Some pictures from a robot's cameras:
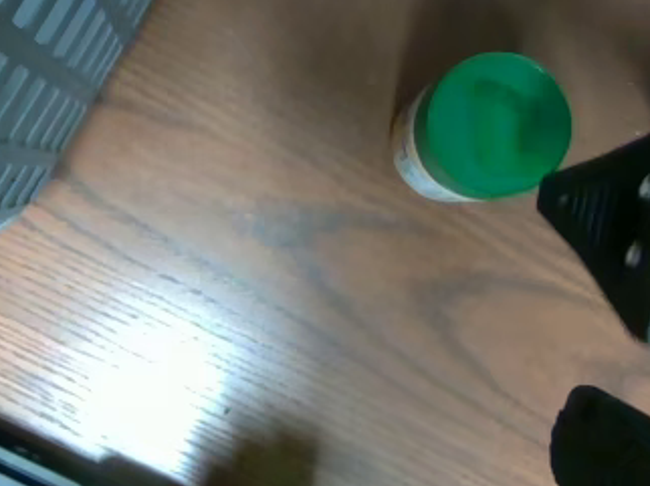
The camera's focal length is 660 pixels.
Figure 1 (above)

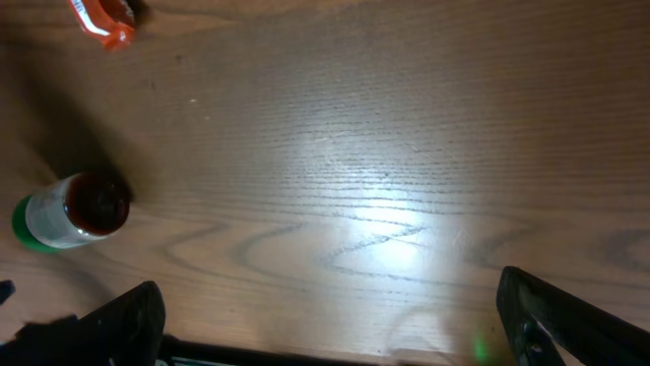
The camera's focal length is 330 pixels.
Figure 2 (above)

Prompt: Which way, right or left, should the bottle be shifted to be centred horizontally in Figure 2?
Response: Right

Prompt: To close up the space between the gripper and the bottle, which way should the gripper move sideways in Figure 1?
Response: Right

